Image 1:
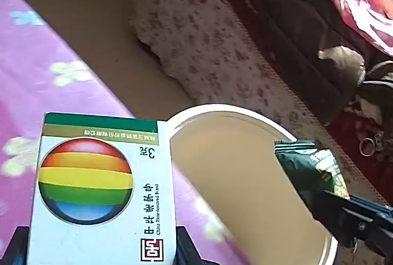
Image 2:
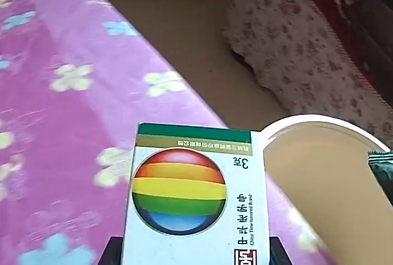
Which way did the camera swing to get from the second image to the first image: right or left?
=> Right.
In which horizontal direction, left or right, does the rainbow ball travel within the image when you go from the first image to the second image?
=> Right.
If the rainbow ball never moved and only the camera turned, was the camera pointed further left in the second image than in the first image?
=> Yes.
